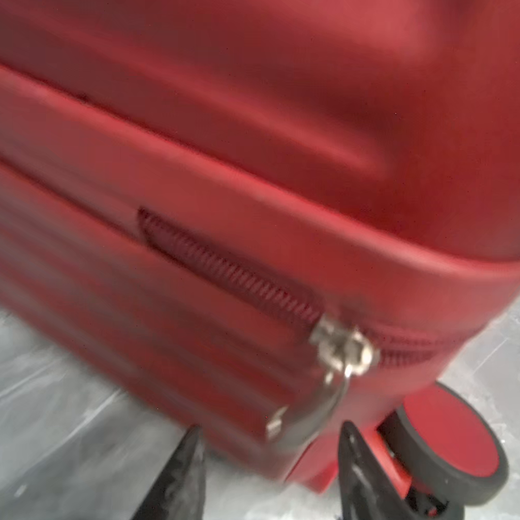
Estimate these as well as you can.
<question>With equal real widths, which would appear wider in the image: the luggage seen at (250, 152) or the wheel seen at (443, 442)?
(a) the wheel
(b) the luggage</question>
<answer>b</answer>
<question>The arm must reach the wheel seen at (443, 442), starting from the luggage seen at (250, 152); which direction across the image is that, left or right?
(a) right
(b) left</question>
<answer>a</answer>
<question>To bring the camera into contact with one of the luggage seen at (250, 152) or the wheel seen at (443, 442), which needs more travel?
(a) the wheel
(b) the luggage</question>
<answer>a</answer>
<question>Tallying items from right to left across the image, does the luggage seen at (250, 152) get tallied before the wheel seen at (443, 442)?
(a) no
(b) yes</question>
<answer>a</answer>
